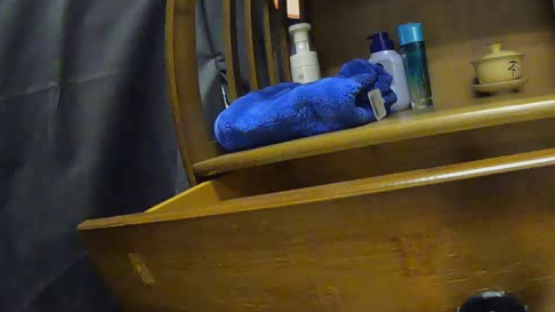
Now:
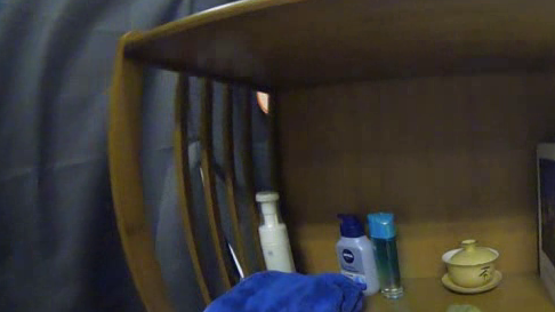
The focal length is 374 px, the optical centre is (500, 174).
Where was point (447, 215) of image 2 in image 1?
[470, 36]
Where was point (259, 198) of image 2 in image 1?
[292, 28]
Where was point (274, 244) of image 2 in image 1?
[304, 68]
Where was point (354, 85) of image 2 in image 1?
out of view
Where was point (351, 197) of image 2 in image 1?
[378, 34]
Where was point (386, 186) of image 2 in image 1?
[411, 19]
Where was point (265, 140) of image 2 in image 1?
out of view
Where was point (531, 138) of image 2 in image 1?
out of view
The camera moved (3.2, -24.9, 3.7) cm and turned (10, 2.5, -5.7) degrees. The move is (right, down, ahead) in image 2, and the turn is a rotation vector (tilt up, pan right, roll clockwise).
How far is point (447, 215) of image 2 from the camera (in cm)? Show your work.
Same point in image 1: (470, 36)
Lens distortion: too large to triangulate
Depth by eye ≈ 62.4 cm
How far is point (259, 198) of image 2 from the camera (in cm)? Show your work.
Same point in image 1: (292, 28)
Lens distortion: too large to triangulate
Depth by eye ≈ 47.3 cm
